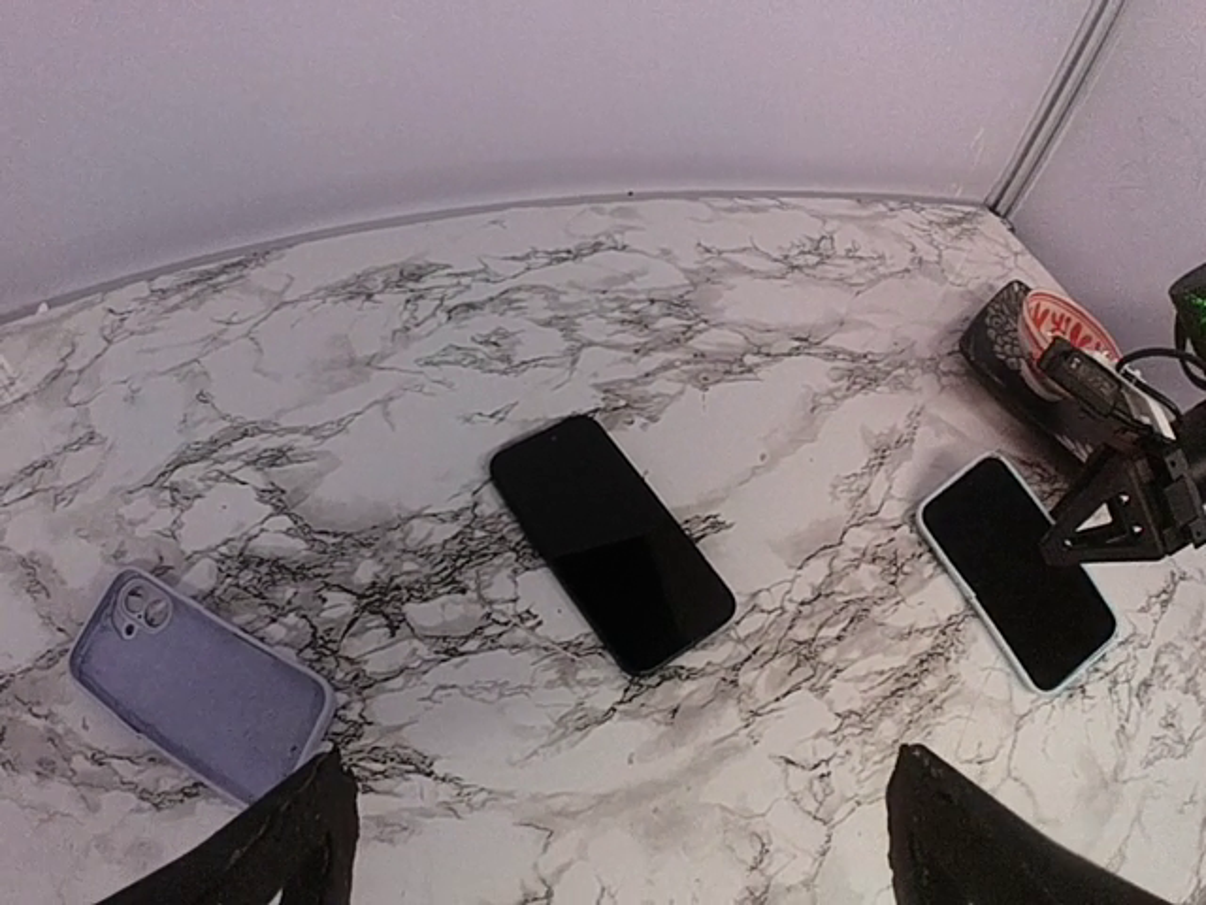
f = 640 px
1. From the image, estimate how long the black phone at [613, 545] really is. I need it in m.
0.15 metres
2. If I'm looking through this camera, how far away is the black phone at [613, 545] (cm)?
33 centimetres
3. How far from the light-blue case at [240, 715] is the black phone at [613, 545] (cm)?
21 centimetres
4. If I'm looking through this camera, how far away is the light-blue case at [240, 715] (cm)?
26 centimetres
